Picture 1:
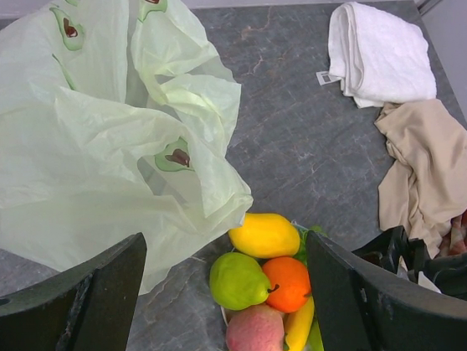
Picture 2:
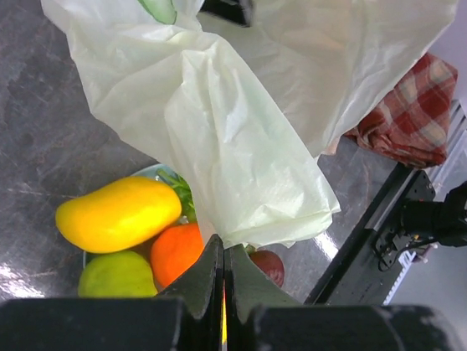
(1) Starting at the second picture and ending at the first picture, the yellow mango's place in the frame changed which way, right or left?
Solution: right
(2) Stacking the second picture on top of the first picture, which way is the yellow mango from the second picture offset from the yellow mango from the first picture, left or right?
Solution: left
